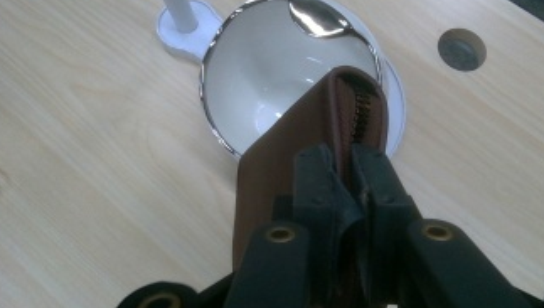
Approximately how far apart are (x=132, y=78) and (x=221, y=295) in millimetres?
322

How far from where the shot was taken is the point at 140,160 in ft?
1.088

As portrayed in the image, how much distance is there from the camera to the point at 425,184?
31.5cm

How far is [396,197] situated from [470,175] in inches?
10.98

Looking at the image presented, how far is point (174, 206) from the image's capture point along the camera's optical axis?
0.320 m

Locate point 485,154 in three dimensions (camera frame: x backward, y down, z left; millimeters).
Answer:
(-321, 0, -197)

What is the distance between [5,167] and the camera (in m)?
0.335

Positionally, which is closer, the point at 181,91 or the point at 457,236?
the point at 457,236

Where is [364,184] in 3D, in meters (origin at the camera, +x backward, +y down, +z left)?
(-0.088, 0.007, -0.023)

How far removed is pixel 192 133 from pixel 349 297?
265 millimetres

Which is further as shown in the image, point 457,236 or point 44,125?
point 44,125

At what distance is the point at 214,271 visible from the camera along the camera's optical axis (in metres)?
0.304

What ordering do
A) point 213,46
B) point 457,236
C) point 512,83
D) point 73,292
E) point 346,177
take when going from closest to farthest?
point 457,236
point 346,177
point 213,46
point 73,292
point 512,83

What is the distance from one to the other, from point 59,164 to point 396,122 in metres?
0.299

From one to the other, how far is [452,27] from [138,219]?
34.9 centimetres

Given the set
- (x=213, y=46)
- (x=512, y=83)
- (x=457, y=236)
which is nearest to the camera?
(x=457, y=236)

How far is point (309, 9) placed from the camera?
0.802ft

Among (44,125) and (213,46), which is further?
(44,125)

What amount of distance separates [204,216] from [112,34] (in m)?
0.201

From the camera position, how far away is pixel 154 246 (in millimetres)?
312

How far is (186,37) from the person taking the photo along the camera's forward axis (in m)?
0.346

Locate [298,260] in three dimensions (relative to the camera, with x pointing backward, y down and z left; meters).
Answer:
(-0.067, 0.019, -0.005)

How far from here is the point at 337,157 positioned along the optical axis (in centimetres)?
11.3
